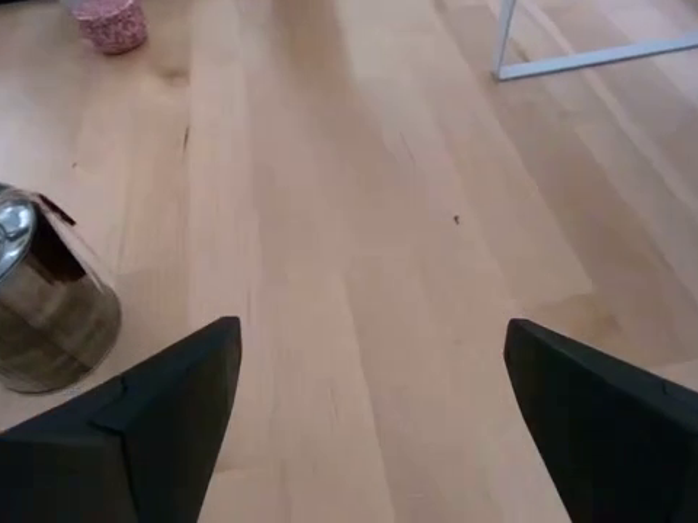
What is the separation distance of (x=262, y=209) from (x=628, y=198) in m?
0.24

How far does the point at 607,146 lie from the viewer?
0.33 metres

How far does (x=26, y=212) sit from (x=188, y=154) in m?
0.16

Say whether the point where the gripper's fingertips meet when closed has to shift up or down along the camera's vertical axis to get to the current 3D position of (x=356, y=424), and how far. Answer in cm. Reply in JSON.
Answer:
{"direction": "down", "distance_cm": 6.3}

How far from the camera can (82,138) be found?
37.0 centimetres

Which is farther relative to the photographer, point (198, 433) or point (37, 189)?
point (37, 189)

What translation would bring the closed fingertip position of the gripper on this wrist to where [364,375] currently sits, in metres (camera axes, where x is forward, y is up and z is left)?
(0.138, -0.042, -0.001)

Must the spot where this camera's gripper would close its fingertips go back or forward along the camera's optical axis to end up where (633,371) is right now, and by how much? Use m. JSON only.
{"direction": "back", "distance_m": 0.030}

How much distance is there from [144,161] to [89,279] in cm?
13.7

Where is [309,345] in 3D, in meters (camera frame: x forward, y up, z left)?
(0.259, -0.046, 0.022)

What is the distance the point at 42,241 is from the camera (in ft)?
0.67

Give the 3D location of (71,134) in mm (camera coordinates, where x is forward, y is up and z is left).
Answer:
(374, 104, 227)

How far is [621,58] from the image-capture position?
1.269 ft

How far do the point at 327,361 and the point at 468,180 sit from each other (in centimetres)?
15.8

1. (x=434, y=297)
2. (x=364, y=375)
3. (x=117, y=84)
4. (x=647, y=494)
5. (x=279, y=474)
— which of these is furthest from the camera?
(x=117, y=84)

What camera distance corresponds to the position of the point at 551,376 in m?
0.09

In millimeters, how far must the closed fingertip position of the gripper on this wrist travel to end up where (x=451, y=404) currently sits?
145

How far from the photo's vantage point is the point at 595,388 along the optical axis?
0.08 m

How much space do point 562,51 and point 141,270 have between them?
1.231 ft

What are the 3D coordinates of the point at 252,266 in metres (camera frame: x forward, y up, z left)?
(0.290, -0.003, 0.060)

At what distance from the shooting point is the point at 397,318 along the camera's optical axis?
0.27m

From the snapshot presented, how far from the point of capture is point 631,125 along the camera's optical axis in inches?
13.50

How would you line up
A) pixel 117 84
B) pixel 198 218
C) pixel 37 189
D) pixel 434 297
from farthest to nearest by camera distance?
1. pixel 117 84
2. pixel 37 189
3. pixel 198 218
4. pixel 434 297

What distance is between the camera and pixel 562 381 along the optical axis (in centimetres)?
8.6

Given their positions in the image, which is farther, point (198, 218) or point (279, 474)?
point (198, 218)

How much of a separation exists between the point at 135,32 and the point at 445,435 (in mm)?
434

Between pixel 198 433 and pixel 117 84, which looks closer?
pixel 198 433
